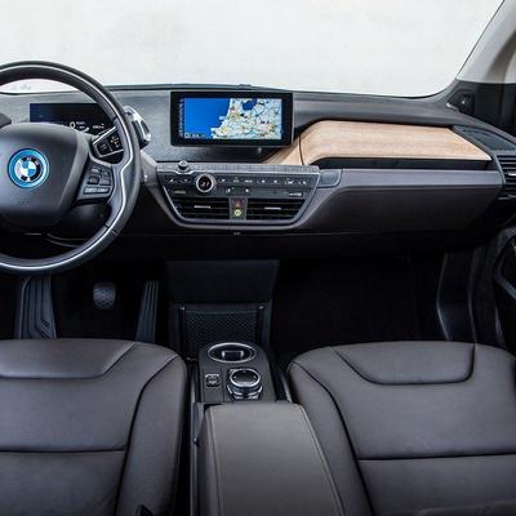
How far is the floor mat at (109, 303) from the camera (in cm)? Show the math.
Edges: (52, 280), (154, 280)
Actual size ≈ 38.0 cm
Size in the image = 154 - 52 = 102 px
Focal length ≈ 590 px
Distance from the camera = focal length · actual size / size in the image = 590 · 38.0 / 102 = 219.8 cm
